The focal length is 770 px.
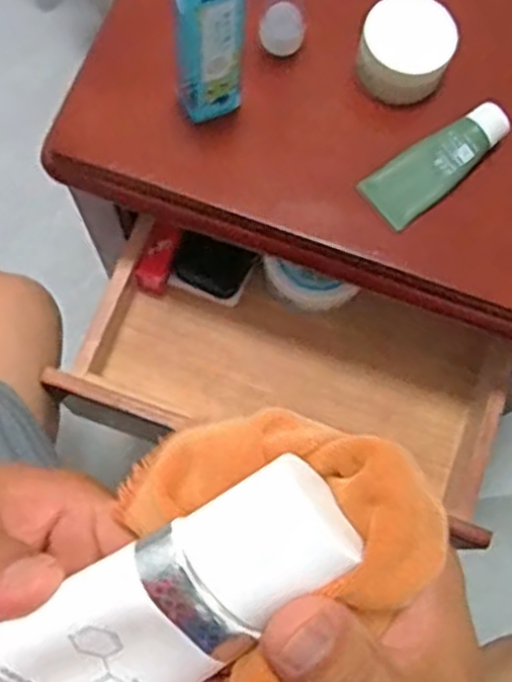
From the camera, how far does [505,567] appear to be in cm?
105.4

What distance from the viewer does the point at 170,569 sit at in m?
0.221

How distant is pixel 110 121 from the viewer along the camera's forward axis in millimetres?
574

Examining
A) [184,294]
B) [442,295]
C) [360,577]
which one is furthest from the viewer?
[184,294]

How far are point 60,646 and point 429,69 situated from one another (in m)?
0.458

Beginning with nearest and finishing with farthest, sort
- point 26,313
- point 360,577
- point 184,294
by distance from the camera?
point 360,577 < point 26,313 < point 184,294

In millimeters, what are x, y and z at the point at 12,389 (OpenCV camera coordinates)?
(-182, 36, 579)

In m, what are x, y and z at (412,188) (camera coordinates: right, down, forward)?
(0.112, -0.109, 0.549)

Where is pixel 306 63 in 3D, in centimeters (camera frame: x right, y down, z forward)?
(3.8, -21.3, 58.7)

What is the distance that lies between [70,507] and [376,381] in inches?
18.33

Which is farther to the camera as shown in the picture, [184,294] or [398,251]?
[184,294]

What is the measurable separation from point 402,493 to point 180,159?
410 millimetres

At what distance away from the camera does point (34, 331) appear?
60.3 cm

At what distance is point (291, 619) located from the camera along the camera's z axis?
212 mm

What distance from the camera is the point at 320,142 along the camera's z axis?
0.571 m

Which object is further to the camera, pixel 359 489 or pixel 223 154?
pixel 223 154

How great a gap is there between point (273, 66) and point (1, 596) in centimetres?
45.9

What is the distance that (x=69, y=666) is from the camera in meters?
0.241

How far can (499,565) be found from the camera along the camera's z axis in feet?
3.469

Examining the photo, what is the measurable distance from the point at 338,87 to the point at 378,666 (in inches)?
18.15

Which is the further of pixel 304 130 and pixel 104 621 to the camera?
pixel 304 130

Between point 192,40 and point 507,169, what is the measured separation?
0.249m

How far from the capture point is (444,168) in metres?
0.548
